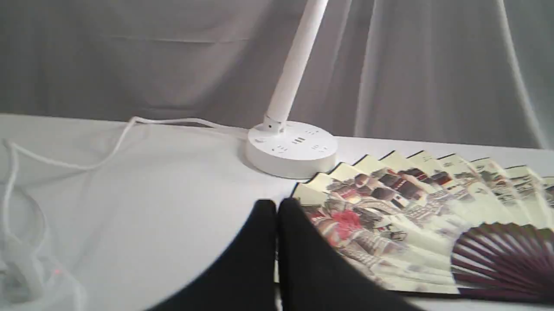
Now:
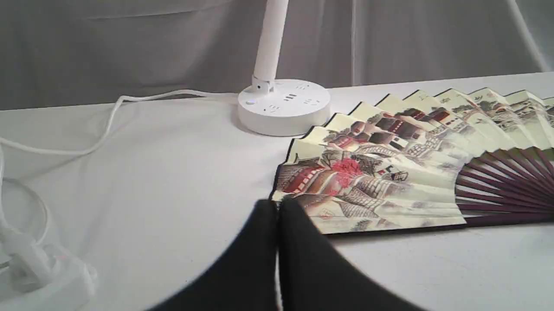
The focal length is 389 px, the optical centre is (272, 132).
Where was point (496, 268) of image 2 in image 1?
out of view
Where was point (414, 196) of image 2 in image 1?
[410, 259]
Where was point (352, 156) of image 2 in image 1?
[354, 208]
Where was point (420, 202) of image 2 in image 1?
[416, 265]
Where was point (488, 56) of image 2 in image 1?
[490, 125]
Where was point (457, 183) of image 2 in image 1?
[453, 251]
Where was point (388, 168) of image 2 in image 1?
[388, 226]
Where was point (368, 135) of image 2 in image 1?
[370, 189]
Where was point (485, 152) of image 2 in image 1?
[483, 223]
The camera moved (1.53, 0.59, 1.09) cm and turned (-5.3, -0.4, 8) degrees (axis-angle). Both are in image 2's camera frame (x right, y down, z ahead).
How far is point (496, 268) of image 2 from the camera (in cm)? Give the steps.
Same point in image 1: out of view, so can't triangulate
Depth by eye ≈ 34.8 cm
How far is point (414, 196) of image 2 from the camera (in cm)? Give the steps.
Same point in image 1: (410, 259)
Lens distortion: small
Without the rotation = (410, 259) rotated by (5.3, 0.4, -8) degrees = (423, 201)
Parallax in x = 423 − 414 = 9 px, too small to triangulate
Depth by eye ≈ 42.9 cm
